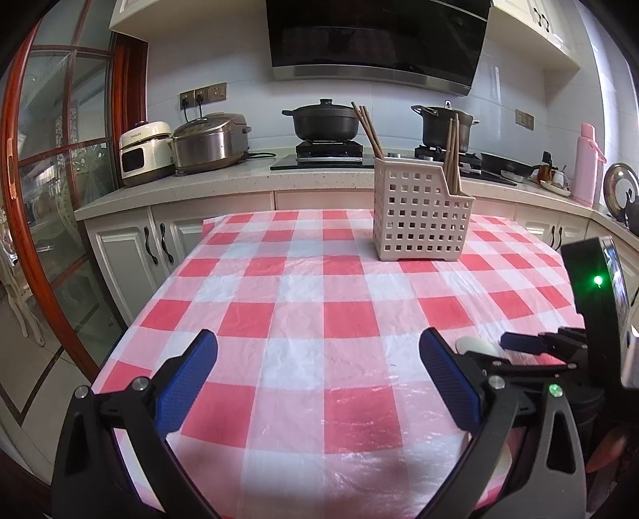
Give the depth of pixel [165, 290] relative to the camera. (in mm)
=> 306 mm.
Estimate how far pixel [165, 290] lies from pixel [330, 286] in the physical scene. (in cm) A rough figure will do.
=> 24 cm.
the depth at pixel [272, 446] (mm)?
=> 137 mm.
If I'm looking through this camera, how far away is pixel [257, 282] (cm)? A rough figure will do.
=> 32 cm.
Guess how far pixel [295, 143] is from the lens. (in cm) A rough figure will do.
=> 104 cm.
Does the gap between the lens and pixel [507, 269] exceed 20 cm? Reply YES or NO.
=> YES.
